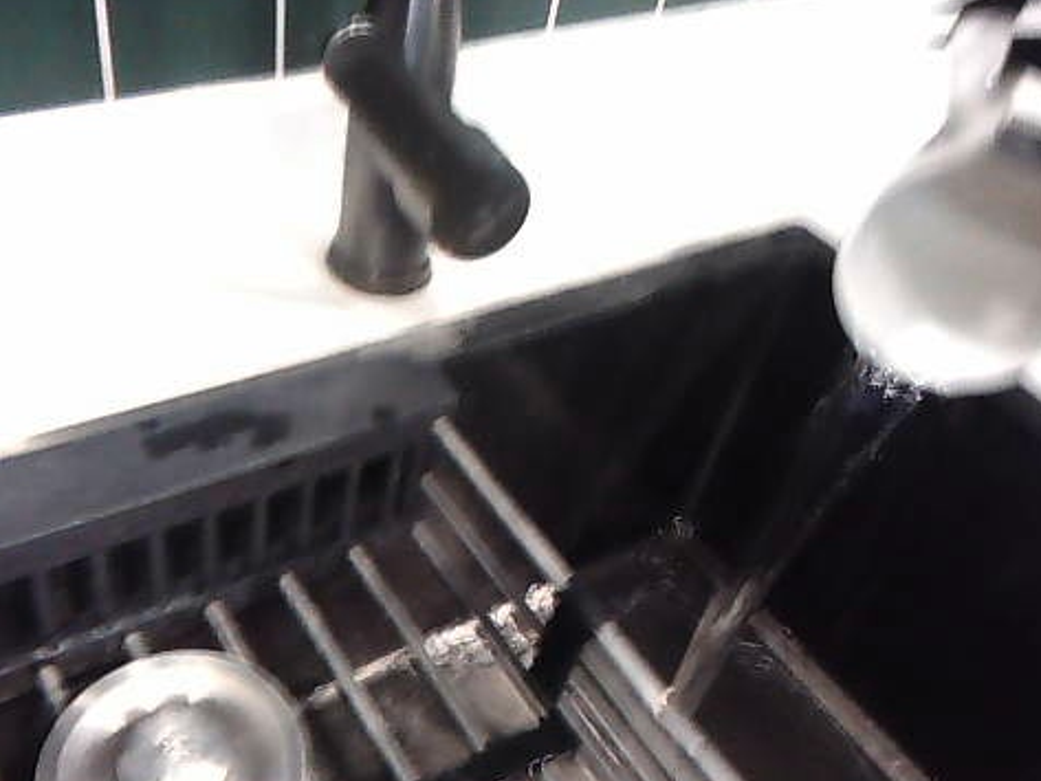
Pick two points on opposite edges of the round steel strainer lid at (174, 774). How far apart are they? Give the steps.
True size ≈ 8.6 cm
Edge pixels: (36, 774), (302, 774)
Size in pixels = 302 - 36 = 266 px
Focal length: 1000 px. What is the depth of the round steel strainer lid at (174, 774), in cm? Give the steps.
Distance = focal length * true size / size in pixels = 1000 * 8.6 / 266 = 32.3 cm
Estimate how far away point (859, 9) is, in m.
0.635
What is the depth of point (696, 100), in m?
0.602
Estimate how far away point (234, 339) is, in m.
0.407
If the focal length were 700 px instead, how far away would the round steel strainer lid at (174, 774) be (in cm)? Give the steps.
Distance = focal length * true size / size in pixels = 700 * 8.6 / 266 = 22.6 cm
